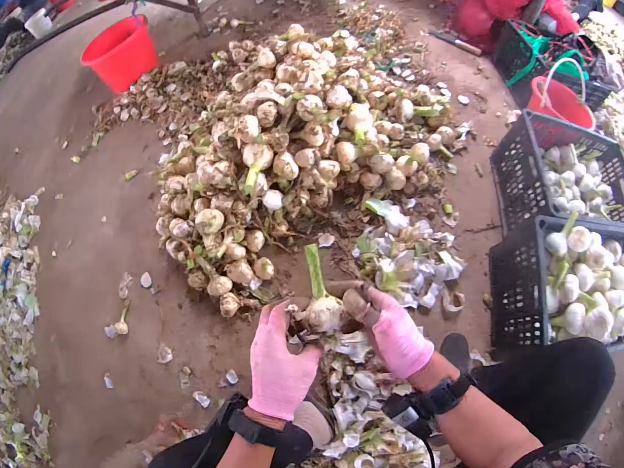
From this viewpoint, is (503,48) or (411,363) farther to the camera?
(503,48)

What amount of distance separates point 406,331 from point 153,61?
1.313 metres

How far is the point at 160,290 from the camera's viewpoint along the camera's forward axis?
74.8 centimetres

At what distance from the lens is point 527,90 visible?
0.828m

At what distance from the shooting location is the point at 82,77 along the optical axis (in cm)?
118.9

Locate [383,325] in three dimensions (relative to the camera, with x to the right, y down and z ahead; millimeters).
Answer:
(75, 95, 311)

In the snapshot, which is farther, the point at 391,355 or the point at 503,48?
the point at 503,48

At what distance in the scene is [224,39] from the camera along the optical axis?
3.609 feet

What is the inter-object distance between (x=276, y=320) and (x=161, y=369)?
55.3cm

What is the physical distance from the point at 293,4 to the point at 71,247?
4.540 ft

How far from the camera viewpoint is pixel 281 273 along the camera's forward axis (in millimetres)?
749

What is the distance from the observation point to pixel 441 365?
0.303m

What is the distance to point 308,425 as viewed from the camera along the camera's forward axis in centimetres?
52.3

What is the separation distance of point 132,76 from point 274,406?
1227mm

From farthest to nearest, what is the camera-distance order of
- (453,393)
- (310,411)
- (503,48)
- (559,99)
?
1. (503,48)
2. (559,99)
3. (310,411)
4. (453,393)

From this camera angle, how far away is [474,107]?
0.901 meters

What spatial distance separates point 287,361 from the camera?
12.01 inches

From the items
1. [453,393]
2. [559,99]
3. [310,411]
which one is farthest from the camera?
[559,99]

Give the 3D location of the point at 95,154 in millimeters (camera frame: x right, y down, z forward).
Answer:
(-820, -312, 944)

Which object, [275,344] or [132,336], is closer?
[275,344]

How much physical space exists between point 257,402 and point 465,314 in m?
0.591

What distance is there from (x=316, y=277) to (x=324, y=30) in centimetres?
112.5

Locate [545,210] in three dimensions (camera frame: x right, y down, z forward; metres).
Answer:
(0.491, -0.056, 0.518)
